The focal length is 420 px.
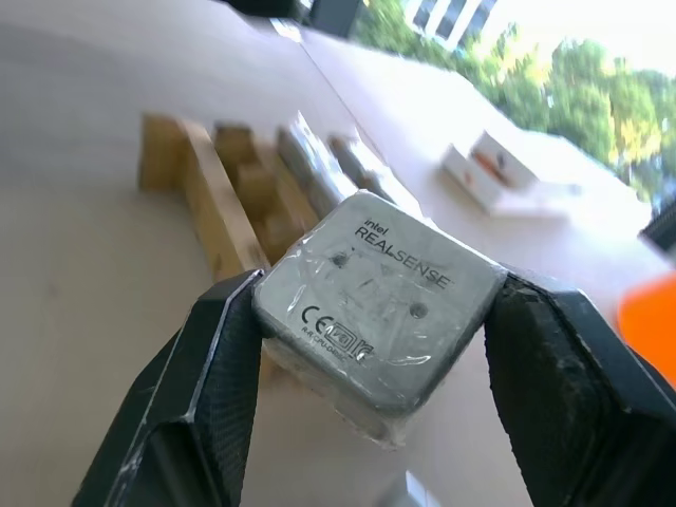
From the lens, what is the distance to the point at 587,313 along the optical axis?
2.75 inches

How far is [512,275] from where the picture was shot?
0.301 ft

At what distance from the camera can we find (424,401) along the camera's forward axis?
8.0 cm

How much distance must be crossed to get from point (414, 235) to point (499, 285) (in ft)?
0.07

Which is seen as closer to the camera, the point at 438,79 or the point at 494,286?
the point at 494,286

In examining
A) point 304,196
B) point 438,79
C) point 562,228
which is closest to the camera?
point 304,196

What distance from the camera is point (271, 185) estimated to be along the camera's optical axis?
251mm

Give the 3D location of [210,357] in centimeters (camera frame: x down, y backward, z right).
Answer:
(1.7, -6.7, -1.9)

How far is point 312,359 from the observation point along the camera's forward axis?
0.08 meters

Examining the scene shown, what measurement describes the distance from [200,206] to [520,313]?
7.54 inches

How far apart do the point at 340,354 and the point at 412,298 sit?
0.02 metres

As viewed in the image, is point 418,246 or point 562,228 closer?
point 418,246

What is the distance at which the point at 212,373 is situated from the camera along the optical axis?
0.07 metres

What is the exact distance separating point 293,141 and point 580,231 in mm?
397

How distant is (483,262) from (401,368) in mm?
32

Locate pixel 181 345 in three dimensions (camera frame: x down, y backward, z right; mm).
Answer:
(16, -69, -25)

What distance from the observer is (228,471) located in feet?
0.22

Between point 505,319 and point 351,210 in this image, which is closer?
point 505,319

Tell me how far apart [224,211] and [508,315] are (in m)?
0.16

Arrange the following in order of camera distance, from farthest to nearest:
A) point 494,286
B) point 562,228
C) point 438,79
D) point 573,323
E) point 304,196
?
point 438,79
point 562,228
point 304,196
point 494,286
point 573,323

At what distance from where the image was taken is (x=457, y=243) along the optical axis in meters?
0.10

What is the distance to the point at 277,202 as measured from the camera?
0.25m

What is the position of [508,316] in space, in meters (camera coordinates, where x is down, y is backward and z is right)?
(0.013, -0.083, 0.035)
